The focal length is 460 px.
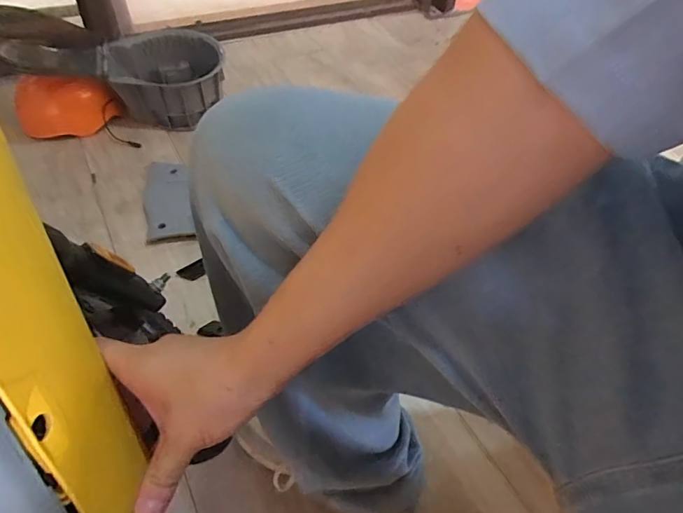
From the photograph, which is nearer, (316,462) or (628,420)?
(628,420)

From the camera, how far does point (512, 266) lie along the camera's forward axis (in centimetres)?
28.3

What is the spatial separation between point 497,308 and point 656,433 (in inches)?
3.85

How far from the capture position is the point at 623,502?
0.726ft

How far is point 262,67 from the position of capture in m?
1.362

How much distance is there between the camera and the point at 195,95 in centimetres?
108.4

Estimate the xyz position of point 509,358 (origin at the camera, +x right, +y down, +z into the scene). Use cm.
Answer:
(9.9, 6.0, 27.3)

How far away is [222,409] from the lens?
28.1cm

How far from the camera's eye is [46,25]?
104.6 cm

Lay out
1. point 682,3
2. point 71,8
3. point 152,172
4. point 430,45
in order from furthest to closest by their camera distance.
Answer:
point 430,45 > point 71,8 > point 152,172 > point 682,3

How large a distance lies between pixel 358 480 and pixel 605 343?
344mm

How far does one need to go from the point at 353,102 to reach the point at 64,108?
970mm

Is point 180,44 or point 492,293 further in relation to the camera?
point 180,44

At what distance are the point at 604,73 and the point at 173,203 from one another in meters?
0.886

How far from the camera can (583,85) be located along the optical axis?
180 millimetres

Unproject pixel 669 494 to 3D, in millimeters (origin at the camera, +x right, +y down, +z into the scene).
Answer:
(148, 107, 210)

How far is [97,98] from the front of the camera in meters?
1.049

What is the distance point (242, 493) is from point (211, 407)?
408 millimetres

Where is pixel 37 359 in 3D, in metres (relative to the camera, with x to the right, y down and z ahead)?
(-0.183, 0.062, 0.280)

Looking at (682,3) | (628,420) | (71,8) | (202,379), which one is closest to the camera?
(682,3)

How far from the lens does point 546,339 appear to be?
268 millimetres
